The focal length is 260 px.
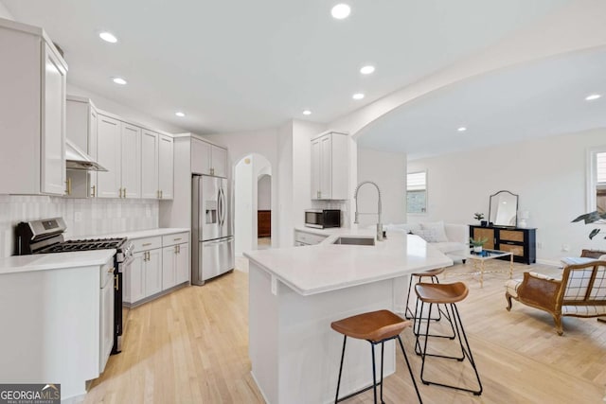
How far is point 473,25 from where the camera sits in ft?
6.88

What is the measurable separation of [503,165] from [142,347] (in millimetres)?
7841

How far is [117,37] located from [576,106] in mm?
5860

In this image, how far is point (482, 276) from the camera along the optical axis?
4.32 meters

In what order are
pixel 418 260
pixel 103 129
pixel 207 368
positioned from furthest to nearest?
pixel 103 129
pixel 207 368
pixel 418 260

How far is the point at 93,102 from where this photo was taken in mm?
3246

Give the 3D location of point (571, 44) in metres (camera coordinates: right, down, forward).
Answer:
(1.98, -1.16, 1.92)

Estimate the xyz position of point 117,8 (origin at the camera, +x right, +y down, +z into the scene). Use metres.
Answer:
(-1.35, -1.42, 1.90)

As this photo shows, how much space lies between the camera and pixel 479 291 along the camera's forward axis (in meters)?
3.92

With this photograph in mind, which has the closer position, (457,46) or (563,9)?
(563,9)

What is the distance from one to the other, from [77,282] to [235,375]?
1.30 meters

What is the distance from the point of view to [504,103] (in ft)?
12.4

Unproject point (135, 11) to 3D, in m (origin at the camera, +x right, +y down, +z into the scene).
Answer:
(-1.25, -1.42, 1.94)

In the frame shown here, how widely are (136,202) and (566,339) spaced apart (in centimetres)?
541

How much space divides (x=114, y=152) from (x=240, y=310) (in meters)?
2.55

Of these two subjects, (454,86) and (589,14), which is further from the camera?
(454,86)

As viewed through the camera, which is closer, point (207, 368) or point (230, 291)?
point (207, 368)

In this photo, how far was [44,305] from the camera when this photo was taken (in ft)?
5.48

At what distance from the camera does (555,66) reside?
273 centimetres

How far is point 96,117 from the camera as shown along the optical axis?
3047 millimetres

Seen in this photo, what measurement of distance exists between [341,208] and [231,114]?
235cm

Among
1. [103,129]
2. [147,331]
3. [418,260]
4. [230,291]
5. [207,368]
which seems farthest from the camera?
[230,291]

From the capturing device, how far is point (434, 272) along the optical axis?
106 inches
